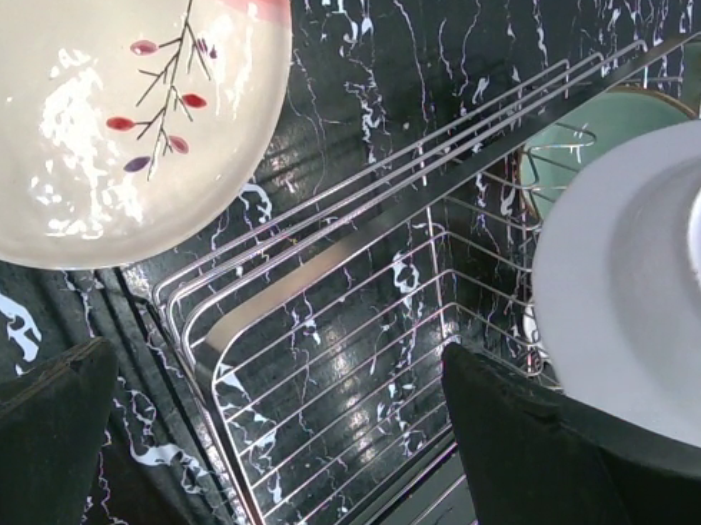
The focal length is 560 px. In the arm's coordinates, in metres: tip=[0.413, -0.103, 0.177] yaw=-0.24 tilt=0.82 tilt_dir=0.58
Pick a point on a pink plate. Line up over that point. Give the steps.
Pink plate: at (43, 87)
Going straight down, the gripper lands at: (96, 239)
Offset right in the picture ≈ -0.017 m
Offset up in the picture ≈ 0.069 m
Picture right, in the arm's axes = (cos(yaw), sin(yaw)) = (cos(-0.24), sin(-0.24)) = (0.971, -0.238)
Picture up, in the arm's axes = (-sin(yaw), cos(yaw)) = (0.238, 0.971)
Move = offset right × picture right + offset up × picture up = -0.017 × (0.971, -0.238) + 0.069 × (0.238, 0.971) = (0.000, 0.071) m
New position = tip + move = (0.413, -0.103) + (0.000, 0.071) = (0.413, -0.032) m
Length of the move = √(0.000² + 0.071²) = 0.071 m
Already lined up (within 0.02 m)? 0.071 ≥ 0.02, so no
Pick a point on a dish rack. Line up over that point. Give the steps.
Dish rack: at (401, 288)
Going straight down, the gripper lands at: (96, 239)
Offset right in the picture ≈ 0.229 m
Offset up in the picture ≈ -0.070 m
Picture right, in the arm's axes = (cos(yaw), sin(yaw)) = (cos(-0.24), sin(-0.24)) = (0.971, -0.238)
Picture up, in the arm's axes = (-sin(yaw), cos(yaw)) = (0.238, 0.971)
Move = offset right × picture right + offset up × picture up = 0.229 × (0.971, -0.238) + (-0.070) × (0.238, 0.971) = (0.206, -0.122) m
New position = tip + move = (0.413, -0.103) + (0.206, -0.122) = (0.619, -0.225) m
Length of the move = √(0.206² + (-0.122)²) = 0.239 m
Already lined up (within 0.02 m)? 0.239 ≥ 0.02, so no
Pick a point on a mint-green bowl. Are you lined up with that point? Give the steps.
Mint-green bowl: at (587, 145)
Going straight down, the gripper lands at: (96, 239)
Offset right in the picture ≈ 0.334 m
Offset up in the picture ≈ 0.039 m
Picture right, in the arm's axes = (cos(yaw), sin(yaw)) = (cos(-0.24), sin(-0.24)) = (0.971, -0.238)
Picture up, in the arm's axes = (-sin(yaw), cos(yaw)) = (0.238, 0.971)
Move = offset right × picture right + offset up × picture up = 0.334 × (0.971, -0.238) + 0.039 × (0.238, 0.971) = (0.334, -0.042) m
New position = tip + move = (0.413, -0.103) + (0.334, -0.042) = (0.747, -0.145) m
Length of the move = √(0.334² + (-0.042)²) = 0.337 m
Lined up (within 0.02 m)? 0.337 ≥ 0.02, so no
